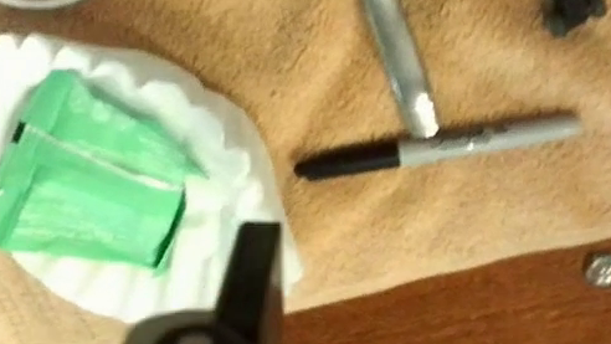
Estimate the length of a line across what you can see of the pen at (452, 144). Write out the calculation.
Actual span ~ 13.7 cm
Edges: (294, 168), (582, 125)
Span in the image = sqrt((582 - 294)**2 + (168 - 125)**2) = 291 px
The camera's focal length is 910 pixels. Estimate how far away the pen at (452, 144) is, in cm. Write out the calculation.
Depth = focal length * actual span / span in the image = 910 * 13.7 / 291 = 42.8 cm
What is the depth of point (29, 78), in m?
0.38
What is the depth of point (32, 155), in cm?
40.7
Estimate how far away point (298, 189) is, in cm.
45.2
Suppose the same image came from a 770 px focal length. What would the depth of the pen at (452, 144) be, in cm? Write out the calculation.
Depth = focal length * actual span / span in the image = 770 * 13.7 / 291 = 36.3 cm
